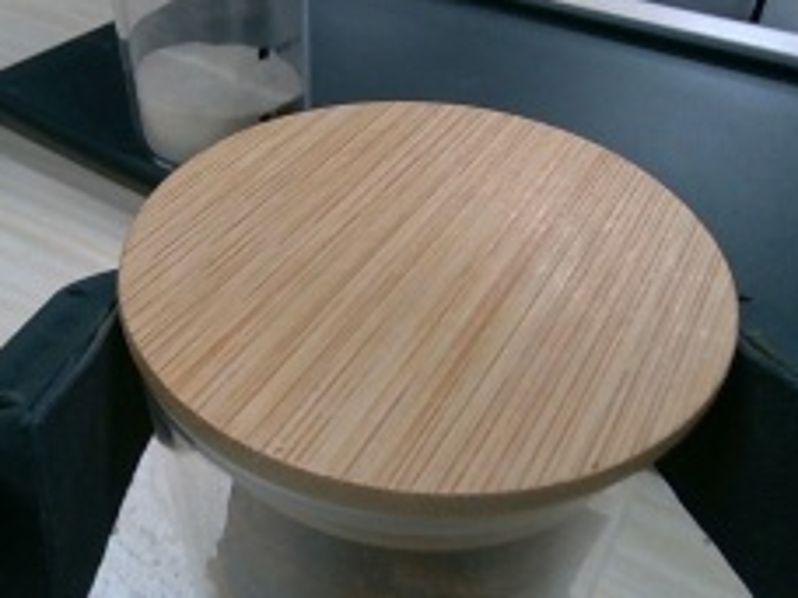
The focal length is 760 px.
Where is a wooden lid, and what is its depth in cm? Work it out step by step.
Location: (432, 299)
Edge pixels: (124, 309), (736, 309)
Apparent size = 736 - 124 = 612 px
Physical size ≈ 5.6 cm
Depth = focal length * physical size / apparent size = 760 * 5.6 / 612 = 7.0 cm
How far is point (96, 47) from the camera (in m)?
0.309
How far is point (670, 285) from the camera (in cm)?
7.1
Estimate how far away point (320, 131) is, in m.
0.092
